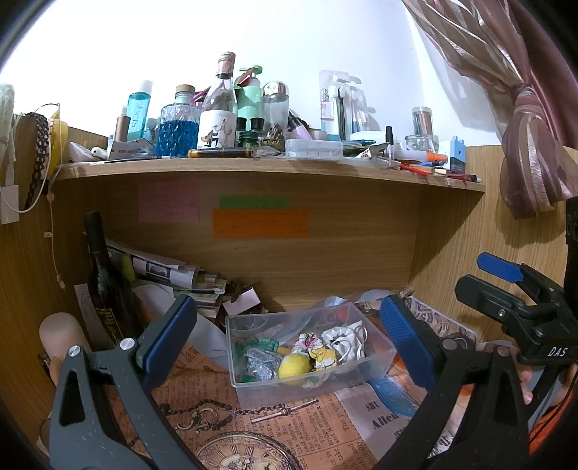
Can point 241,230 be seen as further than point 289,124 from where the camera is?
Yes

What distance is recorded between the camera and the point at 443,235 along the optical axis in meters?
0.439

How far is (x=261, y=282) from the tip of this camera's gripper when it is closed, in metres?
0.380

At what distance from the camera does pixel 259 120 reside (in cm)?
27.9

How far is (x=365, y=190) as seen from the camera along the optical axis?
493 millimetres

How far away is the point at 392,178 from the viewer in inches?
10.50

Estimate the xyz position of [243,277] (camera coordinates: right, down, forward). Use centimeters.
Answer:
(-10.2, 9.8, 48.6)

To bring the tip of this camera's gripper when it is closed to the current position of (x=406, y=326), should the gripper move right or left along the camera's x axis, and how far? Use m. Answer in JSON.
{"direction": "right", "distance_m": 0.048}

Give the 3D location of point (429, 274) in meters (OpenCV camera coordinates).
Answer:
(0.364, 0.105, 0.485)

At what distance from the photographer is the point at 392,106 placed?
47.8cm

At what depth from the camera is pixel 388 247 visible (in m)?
0.538

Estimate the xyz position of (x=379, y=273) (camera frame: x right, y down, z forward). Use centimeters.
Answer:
(23.9, 10.7, 55.1)

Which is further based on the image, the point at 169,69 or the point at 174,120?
the point at 169,69

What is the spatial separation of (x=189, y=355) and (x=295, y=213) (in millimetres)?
350

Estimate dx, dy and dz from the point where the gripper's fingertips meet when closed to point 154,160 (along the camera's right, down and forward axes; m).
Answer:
(-0.154, -0.118, 0.079)

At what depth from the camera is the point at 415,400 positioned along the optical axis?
9.20 inches

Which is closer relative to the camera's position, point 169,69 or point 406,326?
point 406,326

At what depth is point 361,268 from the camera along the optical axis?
0.537m

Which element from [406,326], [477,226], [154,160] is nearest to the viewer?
[406,326]

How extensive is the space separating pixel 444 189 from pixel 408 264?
0.776ft

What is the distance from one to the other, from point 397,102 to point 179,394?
80.5cm

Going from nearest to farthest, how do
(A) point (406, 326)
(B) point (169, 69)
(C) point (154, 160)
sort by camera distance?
(A) point (406, 326)
(C) point (154, 160)
(B) point (169, 69)

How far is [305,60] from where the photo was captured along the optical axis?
0.419 meters

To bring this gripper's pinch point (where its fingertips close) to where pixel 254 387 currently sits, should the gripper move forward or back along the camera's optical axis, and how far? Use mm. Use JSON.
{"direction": "forward", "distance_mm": 100}

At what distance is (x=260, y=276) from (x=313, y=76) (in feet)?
1.610

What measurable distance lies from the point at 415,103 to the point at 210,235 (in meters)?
0.656

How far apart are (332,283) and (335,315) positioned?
0.351 feet
